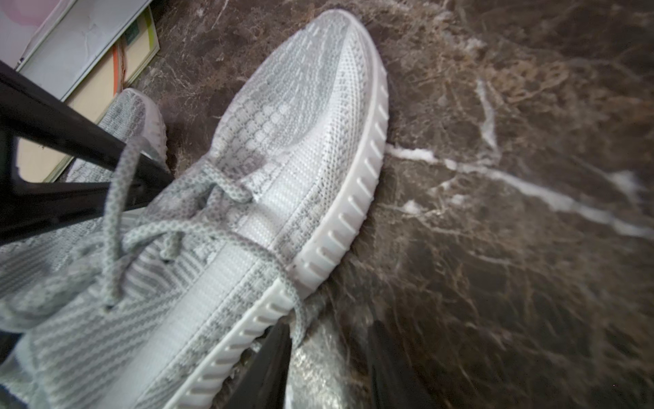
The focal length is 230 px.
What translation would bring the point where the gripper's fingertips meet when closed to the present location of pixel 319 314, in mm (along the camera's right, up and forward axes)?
(-3, -2, 22)

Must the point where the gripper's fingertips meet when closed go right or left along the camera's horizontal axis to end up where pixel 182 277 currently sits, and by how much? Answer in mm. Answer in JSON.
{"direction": "left", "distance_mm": 61}

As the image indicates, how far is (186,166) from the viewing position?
0.191 meters

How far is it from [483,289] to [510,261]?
0.015m

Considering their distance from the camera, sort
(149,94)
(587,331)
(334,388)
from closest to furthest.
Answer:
(587,331) < (334,388) < (149,94)

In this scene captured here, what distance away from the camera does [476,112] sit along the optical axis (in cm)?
10.8

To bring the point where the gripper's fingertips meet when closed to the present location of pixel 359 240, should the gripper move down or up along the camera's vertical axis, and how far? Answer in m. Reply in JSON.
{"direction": "up", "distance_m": 0.034}

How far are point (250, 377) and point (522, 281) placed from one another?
10.1 cm

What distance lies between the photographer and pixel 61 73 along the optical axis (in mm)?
287

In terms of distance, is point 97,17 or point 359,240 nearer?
point 359,240

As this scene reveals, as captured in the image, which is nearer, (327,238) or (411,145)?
(327,238)

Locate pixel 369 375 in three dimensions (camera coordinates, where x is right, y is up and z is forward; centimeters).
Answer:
(2.0, -7.0, 10.1)

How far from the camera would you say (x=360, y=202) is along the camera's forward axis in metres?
0.100

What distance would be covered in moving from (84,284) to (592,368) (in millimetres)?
187

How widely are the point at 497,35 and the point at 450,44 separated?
20 mm

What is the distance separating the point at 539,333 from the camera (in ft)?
0.271

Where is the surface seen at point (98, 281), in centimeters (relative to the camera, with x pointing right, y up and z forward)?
(-9.1, -2.9, 9.2)

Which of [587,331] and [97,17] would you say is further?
[97,17]

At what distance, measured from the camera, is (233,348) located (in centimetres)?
9.8

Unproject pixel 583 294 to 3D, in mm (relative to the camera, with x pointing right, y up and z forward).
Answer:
(91, -29, 80)

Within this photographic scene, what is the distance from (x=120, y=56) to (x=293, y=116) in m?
0.321

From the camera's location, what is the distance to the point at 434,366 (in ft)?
0.305

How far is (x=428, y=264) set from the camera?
10.2 cm

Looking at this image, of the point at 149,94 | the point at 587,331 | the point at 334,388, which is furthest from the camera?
the point at 149,94

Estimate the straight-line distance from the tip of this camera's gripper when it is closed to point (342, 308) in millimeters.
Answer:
20

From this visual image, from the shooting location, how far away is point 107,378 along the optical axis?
0.303ft

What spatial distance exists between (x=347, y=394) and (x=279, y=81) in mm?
150
